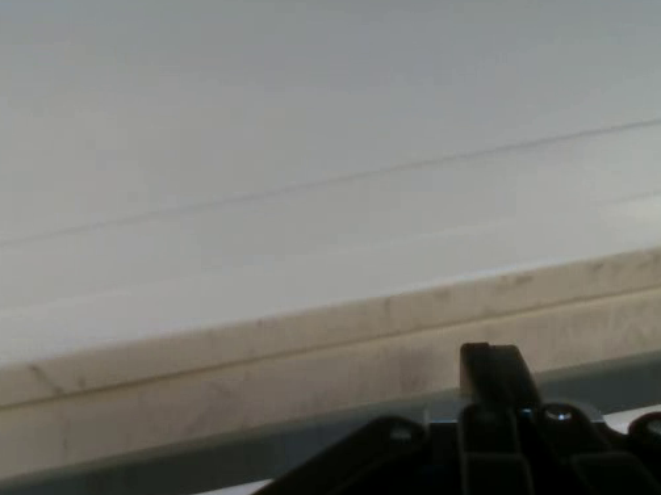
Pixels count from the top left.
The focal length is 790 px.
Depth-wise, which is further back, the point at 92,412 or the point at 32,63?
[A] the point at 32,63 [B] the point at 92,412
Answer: A
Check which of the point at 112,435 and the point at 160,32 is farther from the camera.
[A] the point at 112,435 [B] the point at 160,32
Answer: B
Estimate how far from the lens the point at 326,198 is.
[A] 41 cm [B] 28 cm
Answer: B
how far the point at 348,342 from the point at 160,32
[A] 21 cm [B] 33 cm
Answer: A
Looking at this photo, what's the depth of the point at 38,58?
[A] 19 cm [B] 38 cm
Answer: B
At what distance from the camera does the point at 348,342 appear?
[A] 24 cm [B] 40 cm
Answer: A
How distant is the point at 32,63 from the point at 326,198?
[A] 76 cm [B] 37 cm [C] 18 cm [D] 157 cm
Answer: C
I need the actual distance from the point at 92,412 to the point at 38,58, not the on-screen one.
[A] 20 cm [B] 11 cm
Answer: A
